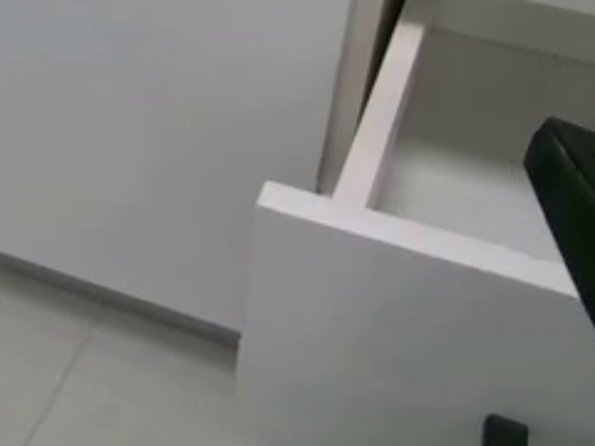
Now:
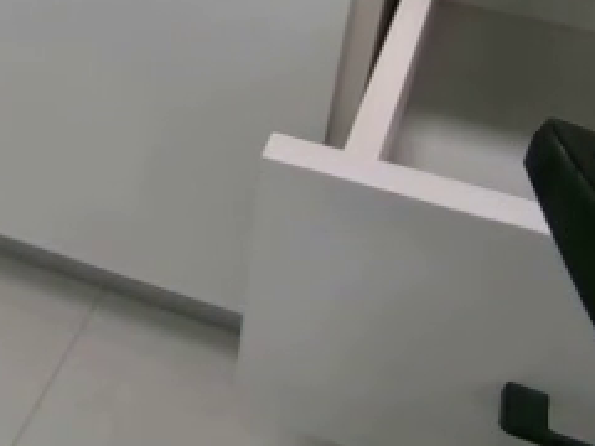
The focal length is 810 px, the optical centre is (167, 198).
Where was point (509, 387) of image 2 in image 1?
[491, 419]
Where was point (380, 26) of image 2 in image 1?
[372, 63]
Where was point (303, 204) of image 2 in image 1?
[296, 251]
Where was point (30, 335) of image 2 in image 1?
[33, 351]
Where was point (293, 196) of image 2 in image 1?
[287, 244]
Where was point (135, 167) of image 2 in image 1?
[135, 191]
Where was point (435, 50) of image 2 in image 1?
[426, 80]
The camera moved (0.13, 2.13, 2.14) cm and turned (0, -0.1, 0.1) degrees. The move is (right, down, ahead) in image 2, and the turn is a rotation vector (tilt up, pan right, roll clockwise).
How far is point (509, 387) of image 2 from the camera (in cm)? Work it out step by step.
Match in image 1: (491, 419)
Lens distortion: small
Corrected for the turn = (491, 419) rotated by (0, 0.1, -0.1) degrees = (493, 419)
Disparity in y = 419 - 387 = 32 px
Pixels from centre = 419 - 198 = 221 px
Depth = (focal length * move down - pixels from centre * move ahead) / disparity = (810 * 2.13 - 221 * 2.14) / 32 = (1725.3 - 472.94) / 32 = 1252.36 / 32 = 39.1 cm
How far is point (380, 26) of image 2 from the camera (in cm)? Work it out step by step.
Match in image 1: (372, 63)
Lens distortion: small
Corrected for the turn = (372, 63) rotated by (0, 0.1, -0.1) degrees = (373, 63)
Disparity in y = 63 - 26 = 37 px
Pixels from centre = 63 - 198 = -135 px
Depth = (focal length * move down - pixels from centre * move ahead) / disparity = (810 * 2.13 - (-135) * 2.14) / 37 = (1725.3 - (-288.9)) / 37 = 2014.2 / 37 = 54.4 cm
